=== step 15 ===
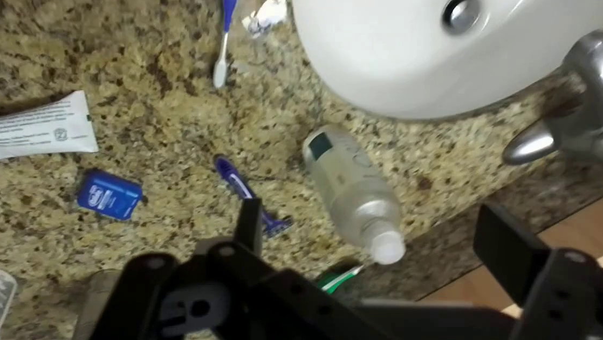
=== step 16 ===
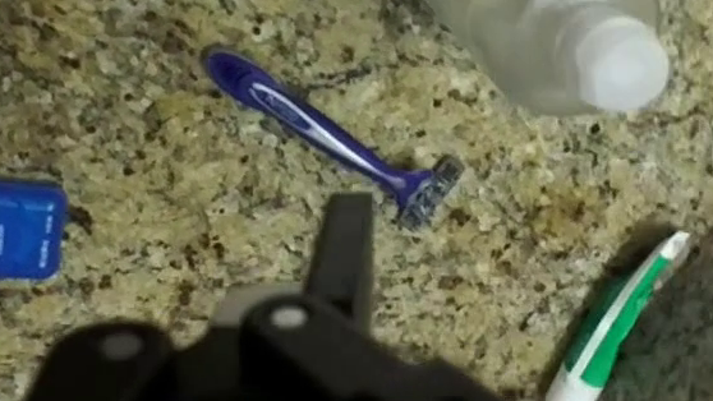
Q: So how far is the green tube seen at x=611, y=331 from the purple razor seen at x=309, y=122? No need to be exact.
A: 190 mm
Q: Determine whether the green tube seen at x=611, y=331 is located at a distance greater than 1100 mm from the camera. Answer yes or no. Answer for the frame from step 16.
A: no
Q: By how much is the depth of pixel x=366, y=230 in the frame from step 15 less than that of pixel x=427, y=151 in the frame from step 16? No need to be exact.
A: 129 mm
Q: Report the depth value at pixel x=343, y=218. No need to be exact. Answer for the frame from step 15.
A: 312 mm
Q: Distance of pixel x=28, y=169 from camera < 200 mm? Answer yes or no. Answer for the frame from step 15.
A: no
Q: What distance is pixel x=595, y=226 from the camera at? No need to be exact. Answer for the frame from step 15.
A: 421 mm
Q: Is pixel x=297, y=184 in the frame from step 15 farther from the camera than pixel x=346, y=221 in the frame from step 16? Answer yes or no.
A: yes
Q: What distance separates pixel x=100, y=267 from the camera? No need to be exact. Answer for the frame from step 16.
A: 427 mm
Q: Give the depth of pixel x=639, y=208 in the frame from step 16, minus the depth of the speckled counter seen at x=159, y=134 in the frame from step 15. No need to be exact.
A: 84 mm
